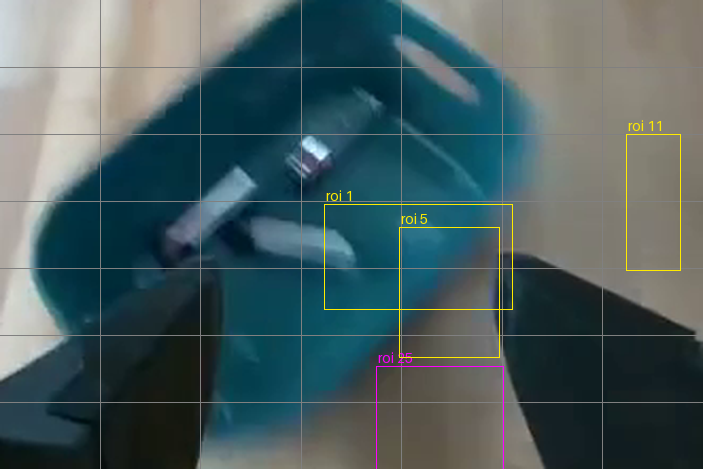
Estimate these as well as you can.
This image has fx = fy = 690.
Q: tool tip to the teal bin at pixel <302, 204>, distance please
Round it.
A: 16 centimeters
